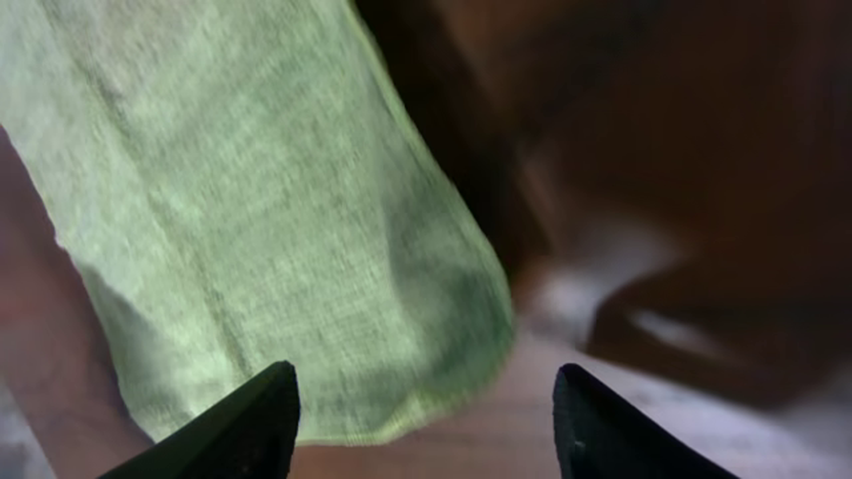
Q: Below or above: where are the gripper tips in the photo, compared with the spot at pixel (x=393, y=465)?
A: above
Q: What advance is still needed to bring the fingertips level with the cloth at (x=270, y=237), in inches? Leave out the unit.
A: 2.6
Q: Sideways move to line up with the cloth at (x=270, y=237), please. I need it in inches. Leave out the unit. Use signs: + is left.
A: +2.1
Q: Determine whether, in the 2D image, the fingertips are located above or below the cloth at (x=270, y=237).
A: below
